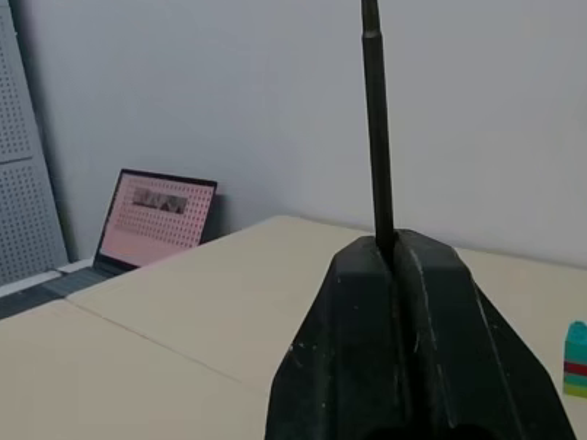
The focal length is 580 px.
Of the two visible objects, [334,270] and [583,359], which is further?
[583,359]

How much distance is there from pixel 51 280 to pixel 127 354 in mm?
576

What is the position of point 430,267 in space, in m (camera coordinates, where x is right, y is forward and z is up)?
(0.019, 0.079, -0.007)

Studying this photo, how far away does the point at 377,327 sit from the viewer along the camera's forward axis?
2.73 inches

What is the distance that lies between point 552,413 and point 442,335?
1.4 centimetres

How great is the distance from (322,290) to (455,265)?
1.9 cm

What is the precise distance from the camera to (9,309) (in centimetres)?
95.4

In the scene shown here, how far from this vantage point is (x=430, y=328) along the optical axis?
0.225 feet

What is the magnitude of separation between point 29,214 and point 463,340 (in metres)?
1.38

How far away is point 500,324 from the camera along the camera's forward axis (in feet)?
0.23

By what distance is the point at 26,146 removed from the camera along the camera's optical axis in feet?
4.22

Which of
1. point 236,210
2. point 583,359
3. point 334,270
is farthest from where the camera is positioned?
point 236,210

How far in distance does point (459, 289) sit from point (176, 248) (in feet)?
3.08

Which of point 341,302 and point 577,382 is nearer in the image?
point 341,302

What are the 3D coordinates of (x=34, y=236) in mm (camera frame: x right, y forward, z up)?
(-579, 1318, -37)

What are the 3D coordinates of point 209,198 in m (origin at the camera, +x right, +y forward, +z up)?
(-0.140, 0.971, 0.035)

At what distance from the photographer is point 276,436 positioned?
2.44 inches

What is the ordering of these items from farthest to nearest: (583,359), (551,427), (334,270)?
1. (583,359)
2. (334,270)
3. (551,427)

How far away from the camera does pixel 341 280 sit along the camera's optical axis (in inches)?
3.03

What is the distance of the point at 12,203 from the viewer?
4.193 ft

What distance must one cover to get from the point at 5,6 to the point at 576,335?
50.13 inches

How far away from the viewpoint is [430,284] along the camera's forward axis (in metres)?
0.07
